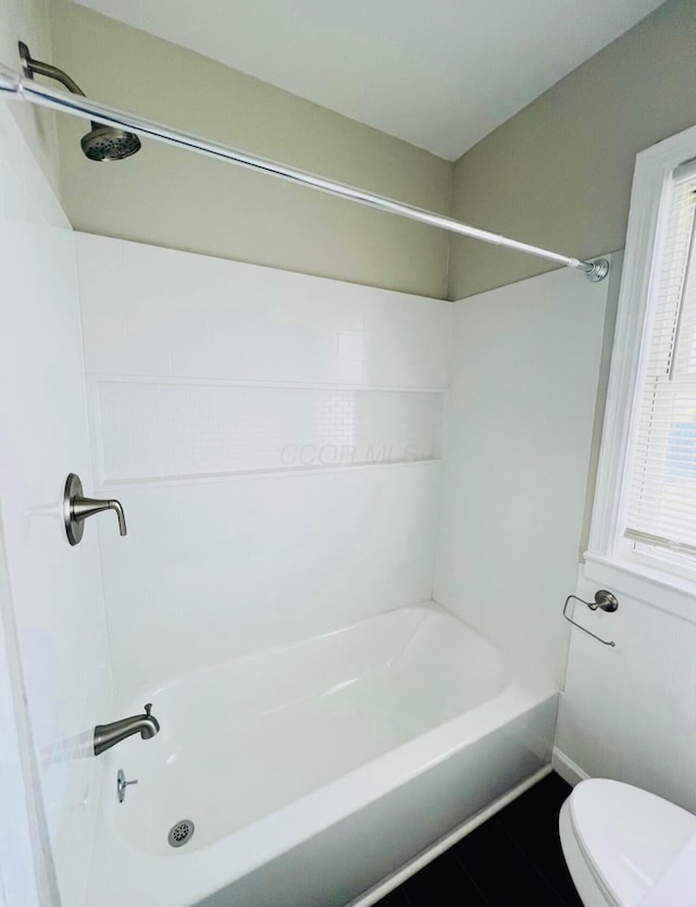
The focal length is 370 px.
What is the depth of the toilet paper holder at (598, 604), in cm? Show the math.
Edges: (605, 589), (605, 646)
Real size ~ 19.6 cm
Size in pixels = 646 - 589 = 57 px
Depth = focal length * real size / size in pixels = 370 * 19.6 / 57 = 127.2 cm
